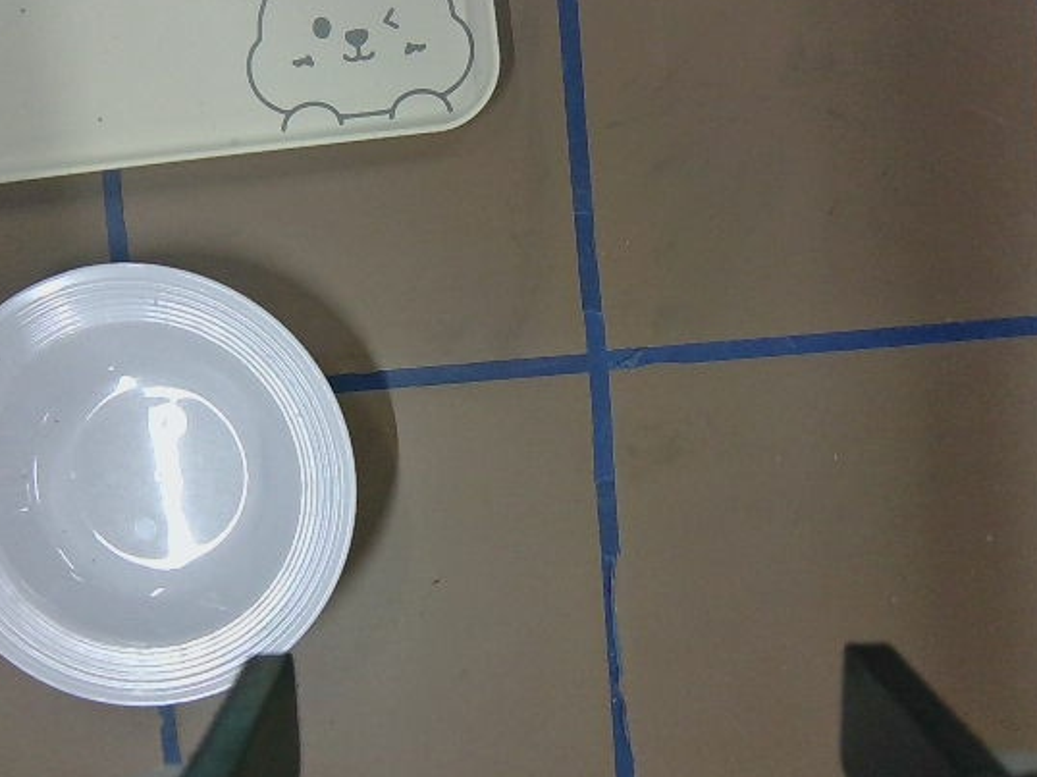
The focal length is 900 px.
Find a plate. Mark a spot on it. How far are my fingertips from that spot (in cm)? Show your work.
Where the fingertips would meet: pixel (563, 668), depth ≈ 16.0 cm
Plate: pixel (132, 482), depth ≈ 47.9 cm
Forward = object depth - fingertip depth = 47.9 - 16.0 = 31.9 cm
Right of the fingertips ≈ -20.7 cm
Down from the fingertips ≈ 1.6 cm
Distance = sqrt(forward^2 + right^2 + down^2) = sqrt(31.9^2 + (-20.7)^2 + 1.6^2) = 38.1 cm
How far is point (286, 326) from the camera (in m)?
0.473
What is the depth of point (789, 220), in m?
0.458
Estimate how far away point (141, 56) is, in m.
0.463
